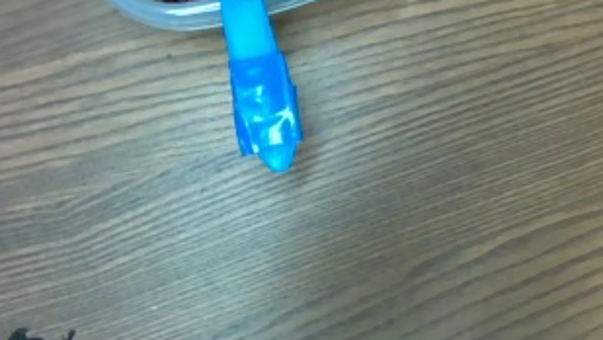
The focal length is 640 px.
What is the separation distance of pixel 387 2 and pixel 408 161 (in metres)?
0.090

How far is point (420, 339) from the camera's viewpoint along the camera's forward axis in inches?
13.90

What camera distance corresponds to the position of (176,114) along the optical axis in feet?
1.164

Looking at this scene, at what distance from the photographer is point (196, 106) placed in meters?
0.355

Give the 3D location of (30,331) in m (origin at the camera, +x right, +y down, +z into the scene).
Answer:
(-0.140, 0.084, 0.356)

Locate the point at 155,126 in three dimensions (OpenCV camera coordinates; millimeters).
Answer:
(-77, -24, 355)

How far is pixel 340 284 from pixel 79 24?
0.199 meters

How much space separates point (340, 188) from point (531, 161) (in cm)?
11.1

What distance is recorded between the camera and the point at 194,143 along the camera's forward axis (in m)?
0.355

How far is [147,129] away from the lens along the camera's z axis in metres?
0.355

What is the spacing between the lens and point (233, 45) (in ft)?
0.905

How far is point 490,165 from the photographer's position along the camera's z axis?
35.2 centimetres

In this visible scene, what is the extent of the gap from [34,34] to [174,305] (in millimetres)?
163

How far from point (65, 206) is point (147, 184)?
0.143 feet

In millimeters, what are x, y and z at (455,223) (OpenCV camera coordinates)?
(88, 30, 352)

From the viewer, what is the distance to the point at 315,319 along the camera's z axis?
1.161 ft

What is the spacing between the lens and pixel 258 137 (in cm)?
26.8

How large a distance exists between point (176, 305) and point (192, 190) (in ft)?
0.204
